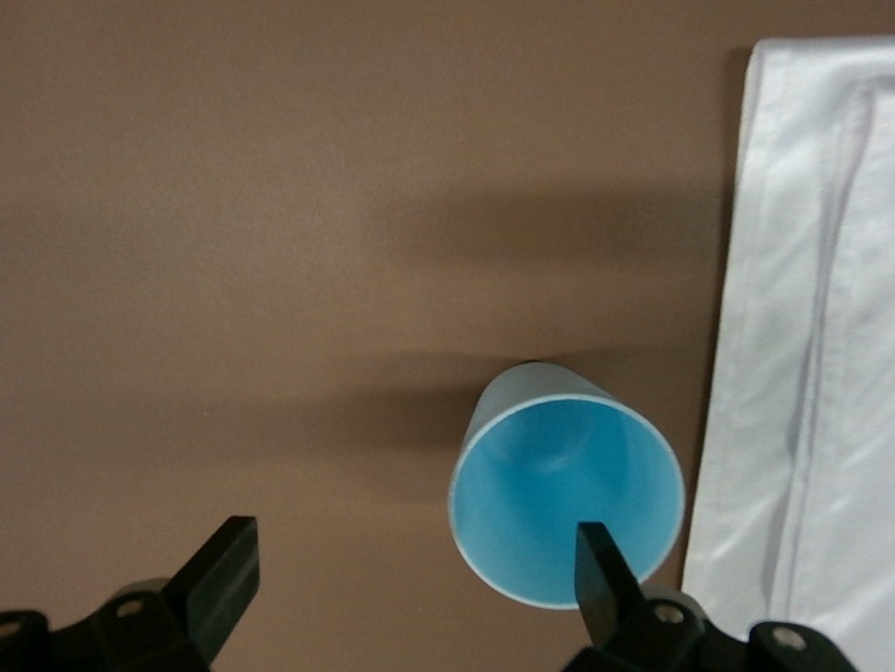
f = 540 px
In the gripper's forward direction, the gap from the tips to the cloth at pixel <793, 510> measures 3.6 inches.
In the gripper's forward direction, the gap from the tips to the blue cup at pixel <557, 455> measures 3.7 inches.
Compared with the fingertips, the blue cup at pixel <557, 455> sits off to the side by 2.4 inches to the right.
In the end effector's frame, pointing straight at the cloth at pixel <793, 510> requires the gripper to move down.
